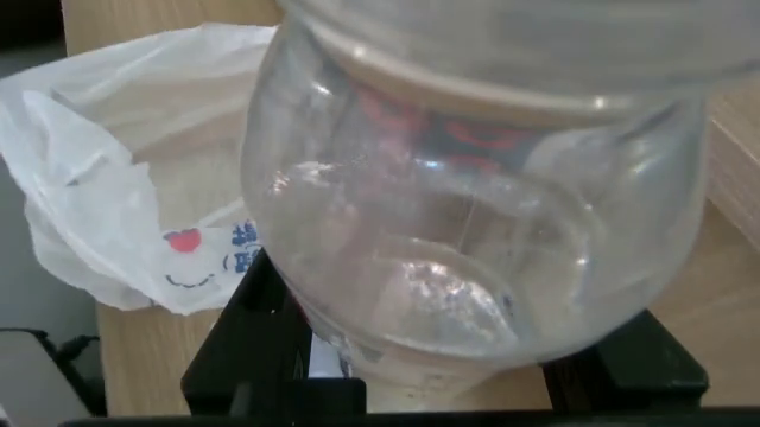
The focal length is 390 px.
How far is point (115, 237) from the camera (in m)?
0.260
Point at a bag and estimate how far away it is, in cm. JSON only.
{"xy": [122, 118], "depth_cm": 34.5}
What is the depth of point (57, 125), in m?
0.289
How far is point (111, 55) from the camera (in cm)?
32.6
